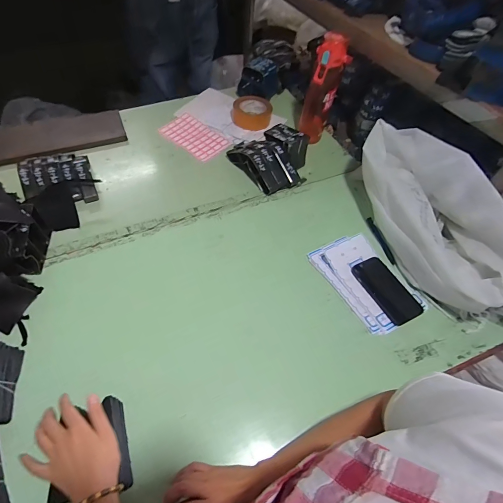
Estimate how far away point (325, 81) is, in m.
0.82
